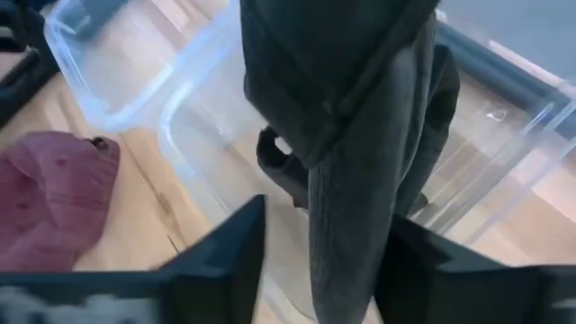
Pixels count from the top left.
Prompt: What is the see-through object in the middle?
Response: A clear plastic container

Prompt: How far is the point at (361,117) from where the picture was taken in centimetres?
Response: 6.3 centimeters

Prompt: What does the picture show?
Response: A gripper's dark fingers are around a piece of dark fabric above a clear plastic container, with a maroon fabric item lying on the left.

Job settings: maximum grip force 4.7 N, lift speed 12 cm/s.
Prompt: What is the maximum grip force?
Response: 4.7 N

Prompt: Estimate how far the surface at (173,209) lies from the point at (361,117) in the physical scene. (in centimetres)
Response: 34.5 centimeters

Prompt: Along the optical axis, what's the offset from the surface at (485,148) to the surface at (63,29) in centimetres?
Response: 23.1 centimeters

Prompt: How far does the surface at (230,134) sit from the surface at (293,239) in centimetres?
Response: 15.4 centimeters

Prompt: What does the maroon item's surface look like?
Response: It looks like soft, creased fabric.

